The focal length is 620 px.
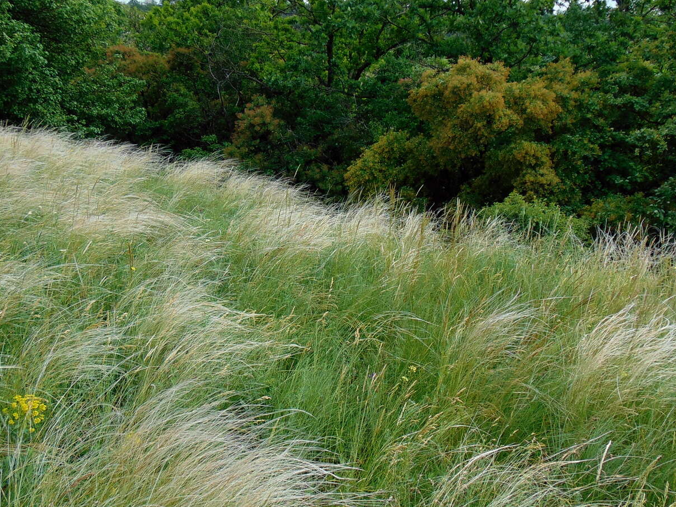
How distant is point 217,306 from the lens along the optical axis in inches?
105

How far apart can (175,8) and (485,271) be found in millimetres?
29502

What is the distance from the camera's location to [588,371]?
7.52ft

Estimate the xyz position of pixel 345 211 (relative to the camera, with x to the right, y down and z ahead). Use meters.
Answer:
(0.07, -0.41, 6.21)

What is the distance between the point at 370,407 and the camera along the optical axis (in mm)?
2135

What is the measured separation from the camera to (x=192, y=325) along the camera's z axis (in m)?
2.47

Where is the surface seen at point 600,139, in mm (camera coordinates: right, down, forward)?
(5587, -2406, 13449)

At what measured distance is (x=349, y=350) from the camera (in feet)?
8.64

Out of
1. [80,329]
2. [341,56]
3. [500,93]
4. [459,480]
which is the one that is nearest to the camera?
[459,480]

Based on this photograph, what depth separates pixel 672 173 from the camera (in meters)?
12.5

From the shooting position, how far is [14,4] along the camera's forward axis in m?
16.3

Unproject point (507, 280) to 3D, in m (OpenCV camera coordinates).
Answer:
(0.99, 0.16, 3.61)

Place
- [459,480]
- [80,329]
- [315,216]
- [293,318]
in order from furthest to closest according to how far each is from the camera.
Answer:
1. [315,216]
2. [293,318]
3. [80,329]
4. [459,480]

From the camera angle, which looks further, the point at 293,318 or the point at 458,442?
the point at 293,318

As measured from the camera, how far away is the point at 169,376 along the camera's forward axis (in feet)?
7.05

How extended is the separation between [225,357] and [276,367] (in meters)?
0.20

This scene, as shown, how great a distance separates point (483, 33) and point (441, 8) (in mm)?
1885

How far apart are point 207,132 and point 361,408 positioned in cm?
2125

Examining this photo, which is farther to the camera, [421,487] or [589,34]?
[589,34]

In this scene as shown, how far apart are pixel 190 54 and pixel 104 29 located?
158 inches

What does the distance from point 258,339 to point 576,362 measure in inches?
50.7

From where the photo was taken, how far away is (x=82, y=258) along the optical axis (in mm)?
3124

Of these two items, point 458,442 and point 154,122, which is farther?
point 154,122
